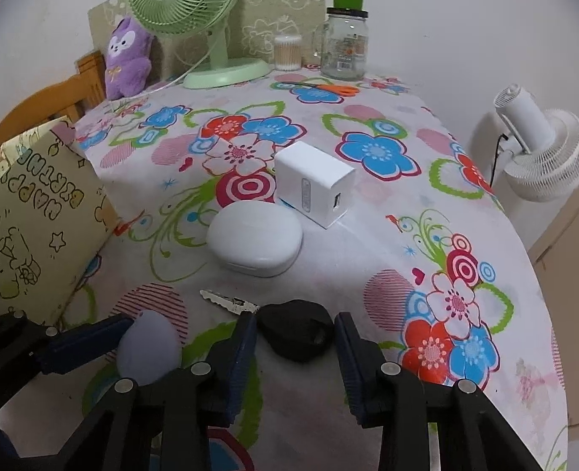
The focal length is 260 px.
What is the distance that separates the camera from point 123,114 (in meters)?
0.357

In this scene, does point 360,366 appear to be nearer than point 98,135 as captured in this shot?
Yes

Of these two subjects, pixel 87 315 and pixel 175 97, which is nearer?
pixel 87 315

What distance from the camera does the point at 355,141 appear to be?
241 millimetres

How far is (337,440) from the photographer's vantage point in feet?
0.282

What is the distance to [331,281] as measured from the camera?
141mm

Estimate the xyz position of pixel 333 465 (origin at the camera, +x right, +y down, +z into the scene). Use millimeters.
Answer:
(18, 99, 78)

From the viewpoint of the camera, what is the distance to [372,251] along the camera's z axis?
6.03 inches

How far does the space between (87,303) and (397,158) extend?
28.0 cm

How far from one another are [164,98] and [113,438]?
0.483m

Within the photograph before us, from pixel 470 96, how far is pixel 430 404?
730 mm

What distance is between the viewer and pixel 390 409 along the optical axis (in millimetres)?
59

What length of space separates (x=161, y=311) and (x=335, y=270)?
0.102m

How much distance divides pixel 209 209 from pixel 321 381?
0.442 feet

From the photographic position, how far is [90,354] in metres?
0.091

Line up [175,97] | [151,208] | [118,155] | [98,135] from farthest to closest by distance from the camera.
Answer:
[175,97], [98,135], [118,155], [151,208]

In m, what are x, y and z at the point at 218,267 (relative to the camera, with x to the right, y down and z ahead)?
(-0.041, 0.019, 0.147)

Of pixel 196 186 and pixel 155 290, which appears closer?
pixel 155 290

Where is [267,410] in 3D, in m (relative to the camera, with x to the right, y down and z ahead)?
(-0.010, 0.077, 0.096)

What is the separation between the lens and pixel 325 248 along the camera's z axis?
0.509 ft

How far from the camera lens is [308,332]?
0.113 m

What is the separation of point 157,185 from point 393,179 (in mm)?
201

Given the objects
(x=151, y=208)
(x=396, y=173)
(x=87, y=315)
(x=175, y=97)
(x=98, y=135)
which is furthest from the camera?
(x=175, y=97)
